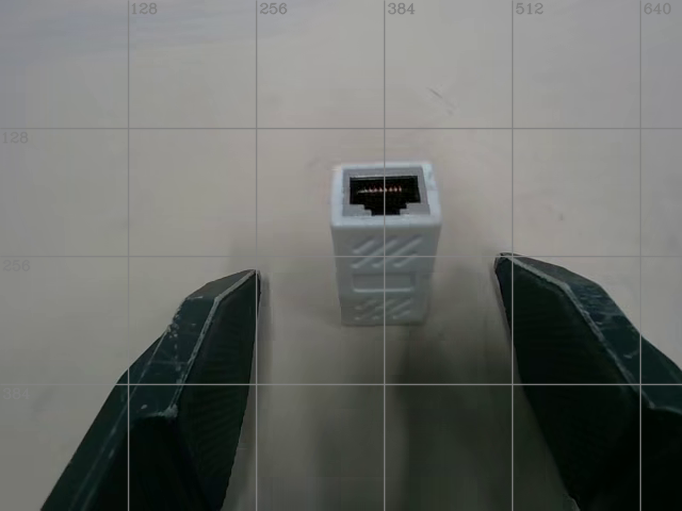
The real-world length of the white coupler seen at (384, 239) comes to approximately 1.4 in.
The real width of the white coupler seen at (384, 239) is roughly 0.8 in.
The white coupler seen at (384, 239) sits 3.2 in from the camera.
